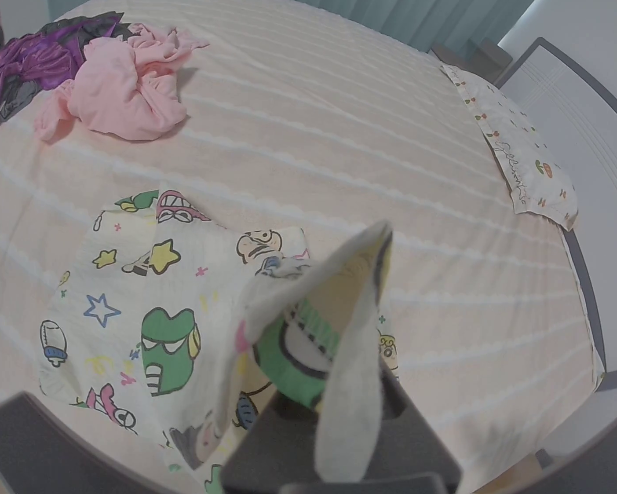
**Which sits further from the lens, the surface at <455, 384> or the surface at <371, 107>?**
the surface at <371, 107>

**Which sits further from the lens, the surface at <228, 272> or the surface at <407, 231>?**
the surface at <407, 231>

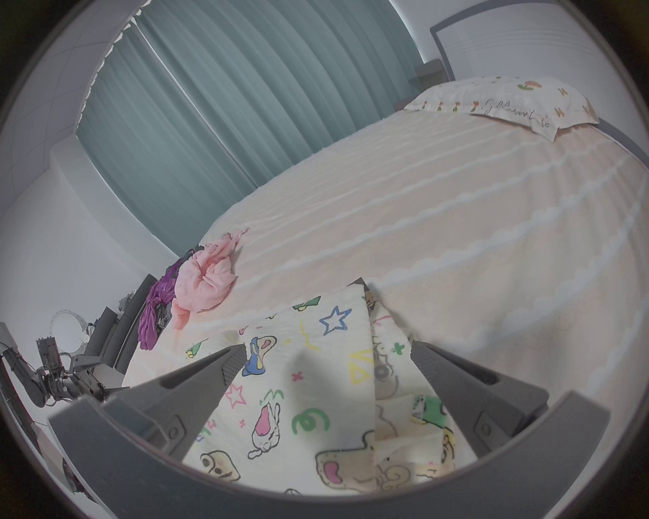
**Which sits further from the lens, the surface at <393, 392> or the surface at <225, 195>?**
the surface at <225, 195>

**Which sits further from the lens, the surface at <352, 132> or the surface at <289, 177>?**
the surface at <352, 132>

